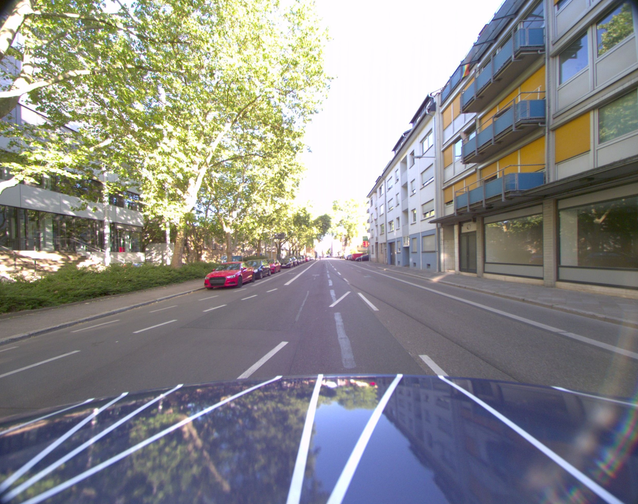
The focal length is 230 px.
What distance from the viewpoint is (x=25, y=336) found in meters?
5.52

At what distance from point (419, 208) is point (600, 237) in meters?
11.0

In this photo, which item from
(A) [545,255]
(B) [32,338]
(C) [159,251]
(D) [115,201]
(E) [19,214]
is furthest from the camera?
(C) [159,251]

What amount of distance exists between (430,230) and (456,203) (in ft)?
21.8

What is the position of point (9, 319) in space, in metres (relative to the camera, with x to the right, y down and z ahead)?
(-8.49, 1.87, 6.46)

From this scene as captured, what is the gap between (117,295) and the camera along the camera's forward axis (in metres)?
9.93

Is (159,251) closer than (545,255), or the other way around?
(545,255)

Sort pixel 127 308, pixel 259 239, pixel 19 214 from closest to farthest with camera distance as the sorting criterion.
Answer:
pixel 127 308
pixel 19 214
pixel 259 239

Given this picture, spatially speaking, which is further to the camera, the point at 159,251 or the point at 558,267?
the point at 159,251

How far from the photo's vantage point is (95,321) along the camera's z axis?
22.2 ft

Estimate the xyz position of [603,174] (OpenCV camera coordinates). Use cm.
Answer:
(778, -209, 635)

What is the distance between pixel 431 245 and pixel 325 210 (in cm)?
3777

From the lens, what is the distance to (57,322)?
658 cm

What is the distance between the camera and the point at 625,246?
41.1 ft

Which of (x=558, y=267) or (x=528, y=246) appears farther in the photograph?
(x=528, y=246)

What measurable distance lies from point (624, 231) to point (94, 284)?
84.7 ft

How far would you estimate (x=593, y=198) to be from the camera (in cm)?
756

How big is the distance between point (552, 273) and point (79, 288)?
1785 centimetres

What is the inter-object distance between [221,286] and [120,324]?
5183mm

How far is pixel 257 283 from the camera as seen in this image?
1563cm

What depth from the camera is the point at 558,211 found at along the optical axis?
8663 mm

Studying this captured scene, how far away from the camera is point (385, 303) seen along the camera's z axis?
7.96 m

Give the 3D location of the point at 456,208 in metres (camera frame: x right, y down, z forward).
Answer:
(7.45, -2.35, 12.65)
